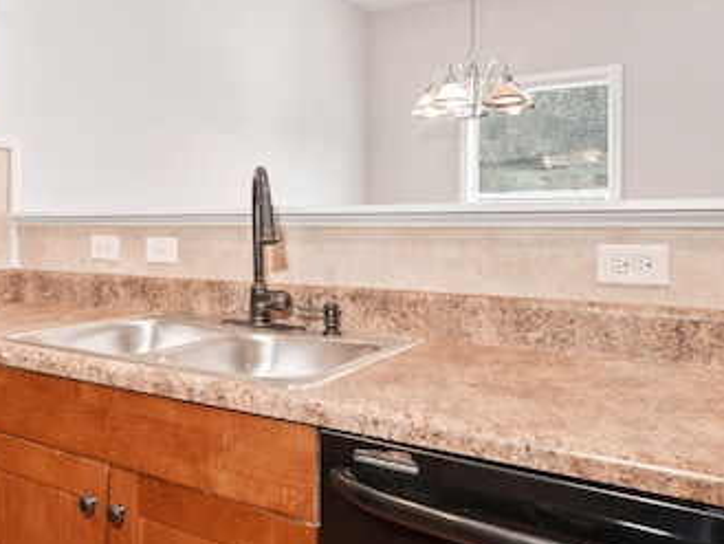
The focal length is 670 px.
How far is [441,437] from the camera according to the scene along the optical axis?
3.11 feet

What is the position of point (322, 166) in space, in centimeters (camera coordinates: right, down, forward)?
(-30, -76, 470)

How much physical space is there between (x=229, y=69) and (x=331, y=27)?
1377mm

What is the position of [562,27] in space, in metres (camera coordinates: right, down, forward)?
(1.31, -1.66, 4.65)

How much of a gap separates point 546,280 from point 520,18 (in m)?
3.78

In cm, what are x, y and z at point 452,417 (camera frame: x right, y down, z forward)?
(12, 20, 97)

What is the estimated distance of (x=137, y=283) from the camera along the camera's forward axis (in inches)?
76.2

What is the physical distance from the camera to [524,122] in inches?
192

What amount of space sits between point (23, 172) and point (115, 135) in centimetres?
57

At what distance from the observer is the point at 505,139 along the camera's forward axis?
16.2 feet

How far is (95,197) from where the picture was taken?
261 centimetres

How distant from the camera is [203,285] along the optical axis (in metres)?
1.85

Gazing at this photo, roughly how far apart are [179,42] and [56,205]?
46.7 inches

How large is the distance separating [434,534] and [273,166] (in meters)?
3.37

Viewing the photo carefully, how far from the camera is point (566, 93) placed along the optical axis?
472cm

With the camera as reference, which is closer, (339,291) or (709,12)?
(339,291)

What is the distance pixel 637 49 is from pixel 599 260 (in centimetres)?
356

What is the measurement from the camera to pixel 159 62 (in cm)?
297

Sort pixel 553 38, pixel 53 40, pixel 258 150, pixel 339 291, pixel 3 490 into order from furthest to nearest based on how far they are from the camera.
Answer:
pixel 553 38, pixel 258 150, pixel 53 40, pixel 339 291, pixel 3 490

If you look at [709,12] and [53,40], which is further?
[709,12]

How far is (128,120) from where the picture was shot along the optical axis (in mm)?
2786

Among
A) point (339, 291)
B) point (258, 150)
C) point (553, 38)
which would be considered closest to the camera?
point (339, 291)
